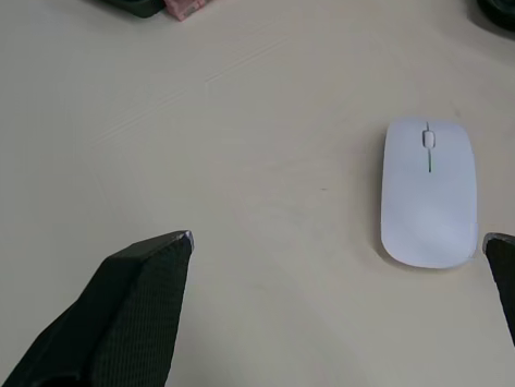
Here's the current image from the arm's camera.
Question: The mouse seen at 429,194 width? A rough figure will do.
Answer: About 6 cm across.

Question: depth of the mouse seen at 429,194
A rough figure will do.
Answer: 26 cm.

